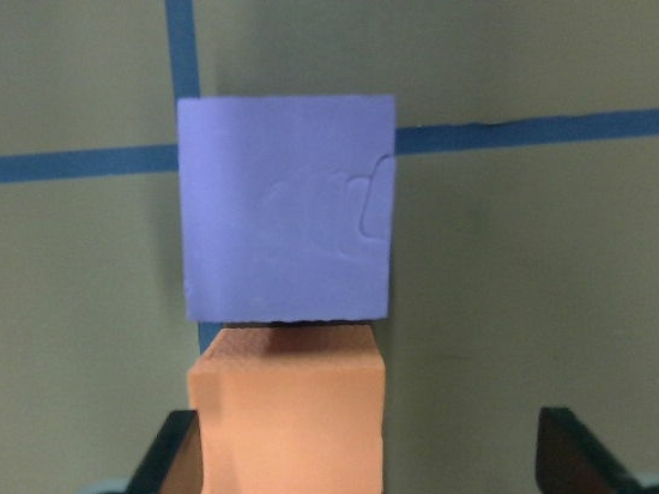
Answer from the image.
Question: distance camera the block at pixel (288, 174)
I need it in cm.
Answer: Approx. 15.3 cm

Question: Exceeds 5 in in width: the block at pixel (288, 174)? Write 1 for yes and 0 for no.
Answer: 0

